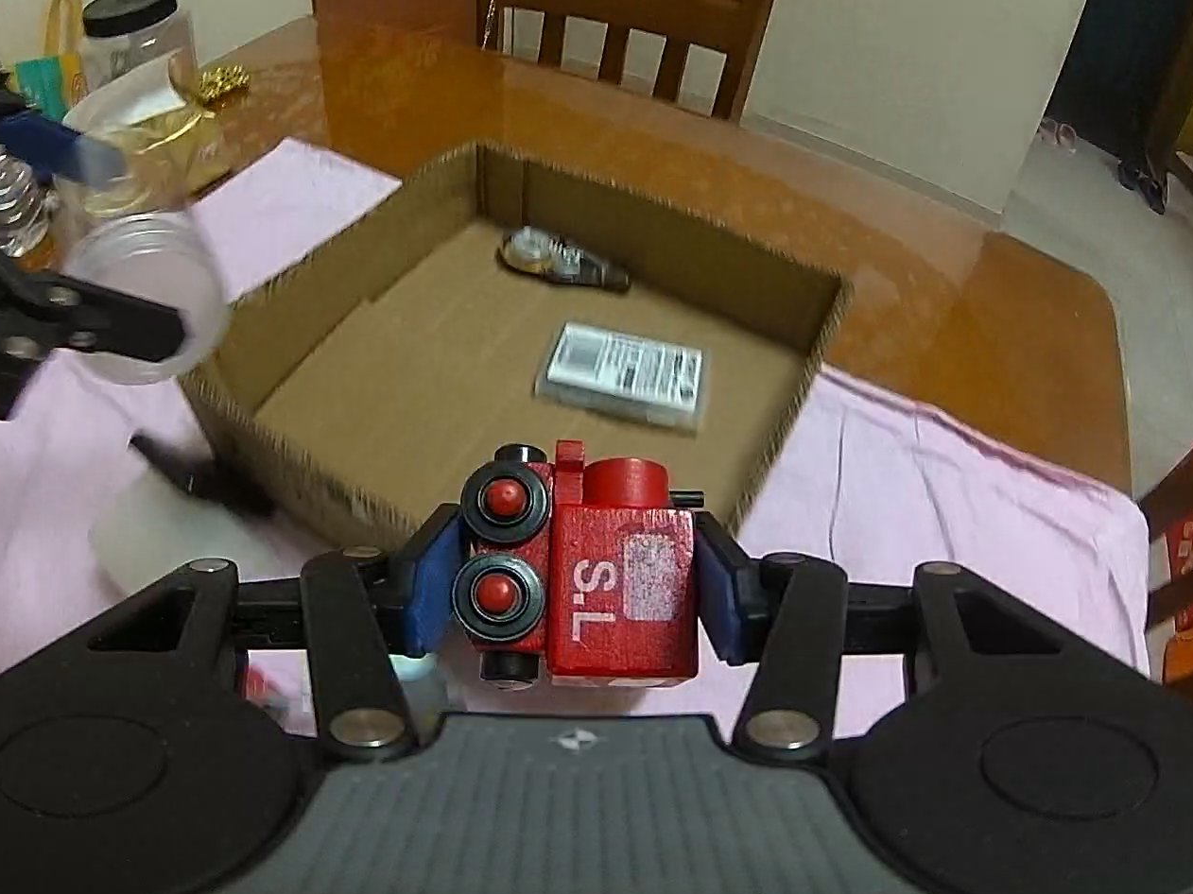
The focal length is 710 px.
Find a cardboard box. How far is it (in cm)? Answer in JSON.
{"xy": [376, 371], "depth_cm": 37.3}
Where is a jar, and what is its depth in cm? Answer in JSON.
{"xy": [135, 25], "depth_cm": 45.9}
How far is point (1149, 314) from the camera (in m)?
1.758
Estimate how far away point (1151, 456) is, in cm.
136.1
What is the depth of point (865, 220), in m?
0.536
